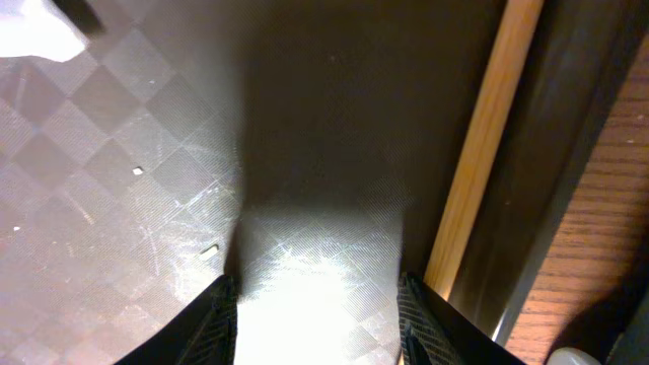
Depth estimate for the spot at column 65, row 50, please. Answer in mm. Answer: 75 millimeters
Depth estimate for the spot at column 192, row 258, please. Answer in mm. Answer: 96 millimeters
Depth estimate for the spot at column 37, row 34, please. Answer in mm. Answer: 73 millimeters
